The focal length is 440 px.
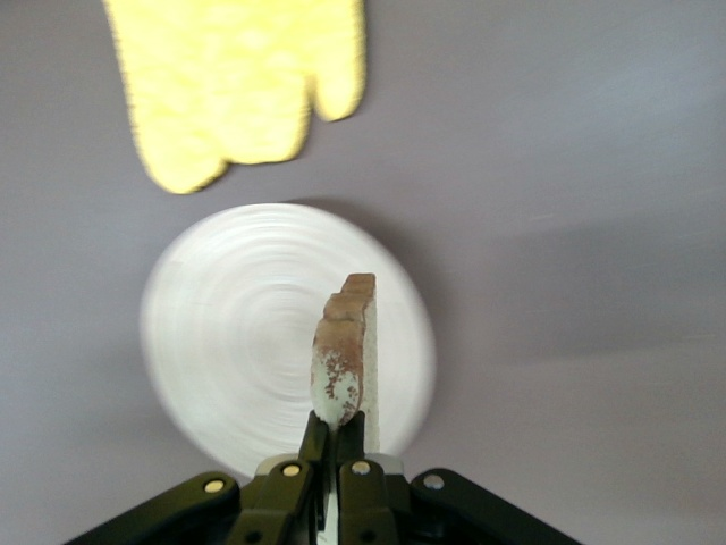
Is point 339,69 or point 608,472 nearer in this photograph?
point 339,69

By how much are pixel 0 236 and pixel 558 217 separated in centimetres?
65.2

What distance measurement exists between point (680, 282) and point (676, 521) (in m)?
0.241

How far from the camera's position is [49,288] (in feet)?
1.794

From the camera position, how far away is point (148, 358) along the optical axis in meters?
0.532

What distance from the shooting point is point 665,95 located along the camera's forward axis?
0.355 meters

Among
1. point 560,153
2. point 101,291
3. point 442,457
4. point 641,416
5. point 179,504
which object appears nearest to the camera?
point 179,504

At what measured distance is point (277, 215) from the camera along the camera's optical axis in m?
0.416

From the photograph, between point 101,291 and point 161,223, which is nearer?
point 161,223

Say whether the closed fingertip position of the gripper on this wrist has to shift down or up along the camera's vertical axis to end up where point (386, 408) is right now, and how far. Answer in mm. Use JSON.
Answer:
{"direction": "down", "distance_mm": 75}

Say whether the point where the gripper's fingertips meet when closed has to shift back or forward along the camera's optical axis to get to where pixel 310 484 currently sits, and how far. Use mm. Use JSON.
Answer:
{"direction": "back", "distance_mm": 51}

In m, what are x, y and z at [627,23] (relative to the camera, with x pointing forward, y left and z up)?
(0.351, -0.212, 0.203)

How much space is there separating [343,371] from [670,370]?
0.387 m

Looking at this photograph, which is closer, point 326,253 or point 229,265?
point 326,253

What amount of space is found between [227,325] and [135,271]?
140 mm

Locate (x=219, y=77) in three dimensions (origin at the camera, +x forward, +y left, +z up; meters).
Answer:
(0.410, 0.137, 0.184)

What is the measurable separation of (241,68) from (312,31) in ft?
0.246

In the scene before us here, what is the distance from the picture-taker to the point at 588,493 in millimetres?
441

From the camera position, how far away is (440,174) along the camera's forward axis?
1.348 feet

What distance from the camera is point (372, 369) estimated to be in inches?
7.58

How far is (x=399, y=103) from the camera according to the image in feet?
1.331

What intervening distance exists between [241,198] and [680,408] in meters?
0.474

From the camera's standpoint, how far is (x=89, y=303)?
537 mm

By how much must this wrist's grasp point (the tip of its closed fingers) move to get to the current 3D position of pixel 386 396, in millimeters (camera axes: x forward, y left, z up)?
(277, -31, -63)

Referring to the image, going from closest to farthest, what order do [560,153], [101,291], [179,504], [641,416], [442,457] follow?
[179,504], [560,153], [641,416], [442,457], [101,291]

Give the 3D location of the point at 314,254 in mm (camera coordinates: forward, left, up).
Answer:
(427, 49, 19)

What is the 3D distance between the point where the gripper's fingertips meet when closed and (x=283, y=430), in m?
0.351
